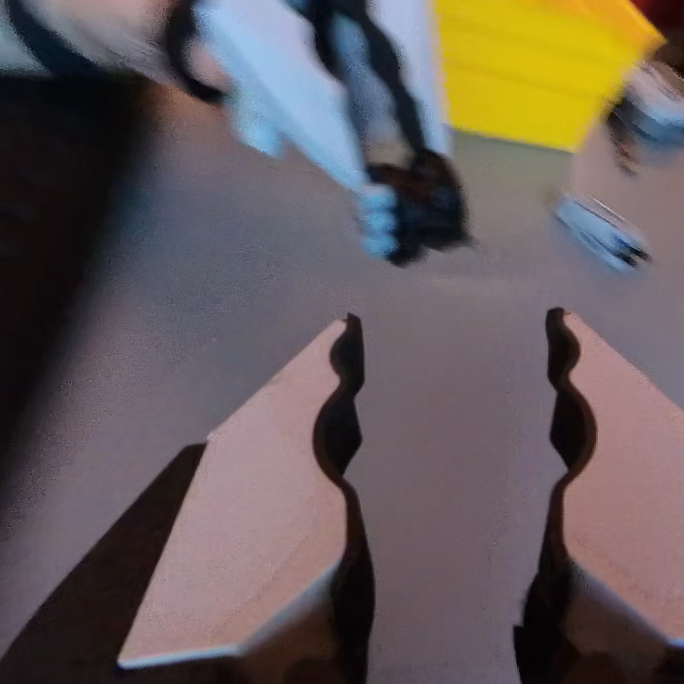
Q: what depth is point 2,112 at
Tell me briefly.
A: The z-distance from the camera to point 2,112 is 30.1 cm.
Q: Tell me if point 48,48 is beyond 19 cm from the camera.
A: yes
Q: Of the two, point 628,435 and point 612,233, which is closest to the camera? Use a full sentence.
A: Between point 612,233 and point 628,435, the nearer to the camera turns out to be point 628,435.
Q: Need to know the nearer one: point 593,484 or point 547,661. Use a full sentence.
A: When point 593,484 and point 547,661 are compared by distance to the camera, the closer is point 593,484.
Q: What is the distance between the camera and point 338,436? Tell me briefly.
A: Point 338,436 sits 10.4 cm from the camera.
